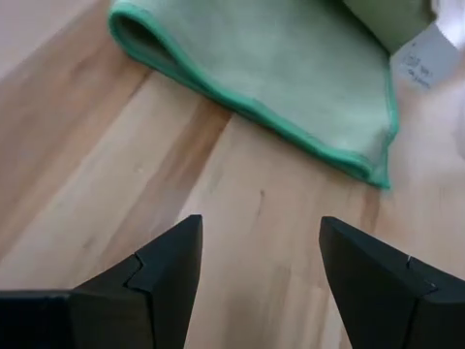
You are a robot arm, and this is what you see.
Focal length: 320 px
the move, not forward, that aims the claw at the light green towel near (285, 58)? A rough figure will do.
right by 20 mm, then up by 59 mm
would 300 mm of forward travel leave the gripper short of the light green towel near (285, 58)
(yes/no)
no
